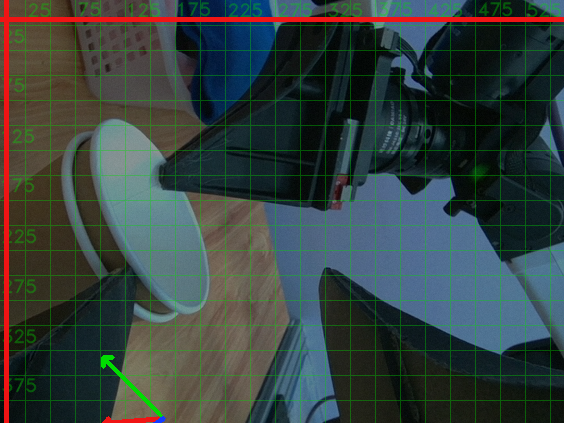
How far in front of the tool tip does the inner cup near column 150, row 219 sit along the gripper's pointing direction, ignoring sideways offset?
Approx. 1.7in.
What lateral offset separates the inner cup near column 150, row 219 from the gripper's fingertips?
1.4in left.
